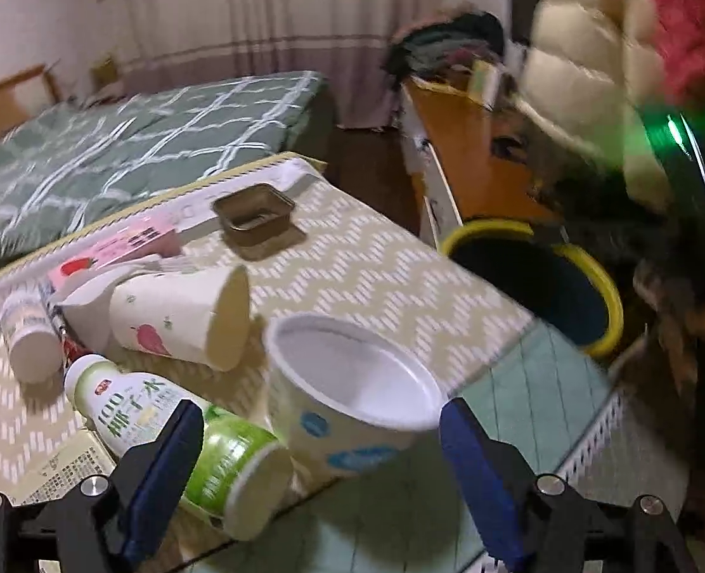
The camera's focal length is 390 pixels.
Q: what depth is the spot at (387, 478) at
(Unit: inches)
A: 7.7
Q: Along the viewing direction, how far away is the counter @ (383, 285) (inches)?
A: 12.7
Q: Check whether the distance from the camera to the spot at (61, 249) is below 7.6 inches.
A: No.
